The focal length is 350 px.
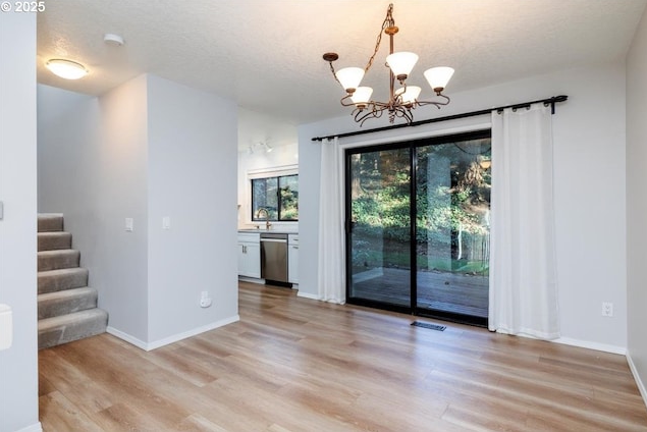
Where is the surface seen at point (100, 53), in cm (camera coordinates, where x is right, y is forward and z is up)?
(-173, 268, 126)

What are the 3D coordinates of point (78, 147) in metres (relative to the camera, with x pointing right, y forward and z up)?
(-2.77, 3.93, 0.78)

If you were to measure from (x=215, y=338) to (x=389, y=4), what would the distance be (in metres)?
3.13

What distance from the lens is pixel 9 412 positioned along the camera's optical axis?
1803 mm

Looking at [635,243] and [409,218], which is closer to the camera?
[635,243]

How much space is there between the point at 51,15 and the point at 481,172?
3.79m

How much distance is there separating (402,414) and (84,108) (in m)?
4.35

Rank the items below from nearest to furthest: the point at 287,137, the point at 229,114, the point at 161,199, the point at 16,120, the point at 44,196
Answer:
the point at 16,120, the point at 161,199, the point at 229,114, the point at 44,196, the point at 287,137

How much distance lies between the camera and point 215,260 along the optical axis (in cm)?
371

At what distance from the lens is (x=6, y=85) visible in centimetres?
179

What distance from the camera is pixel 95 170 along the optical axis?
3.68 m

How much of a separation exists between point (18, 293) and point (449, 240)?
366cm

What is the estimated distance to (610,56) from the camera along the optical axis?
2.78m

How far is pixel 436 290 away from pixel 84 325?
370 centimetres

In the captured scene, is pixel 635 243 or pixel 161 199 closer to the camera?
pixel 635 243

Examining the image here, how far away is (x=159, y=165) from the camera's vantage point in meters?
3.17

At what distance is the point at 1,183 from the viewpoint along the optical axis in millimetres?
1778

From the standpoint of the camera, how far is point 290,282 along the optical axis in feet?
18.3

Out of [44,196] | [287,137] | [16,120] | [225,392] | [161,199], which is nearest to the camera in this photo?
[16,120]

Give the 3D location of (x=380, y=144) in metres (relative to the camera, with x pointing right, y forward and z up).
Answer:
(0.71, 4.32, 0.90)

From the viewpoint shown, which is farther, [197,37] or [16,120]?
[197,37]

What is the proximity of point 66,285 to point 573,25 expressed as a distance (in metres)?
5.03

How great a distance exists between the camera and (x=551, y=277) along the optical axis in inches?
124
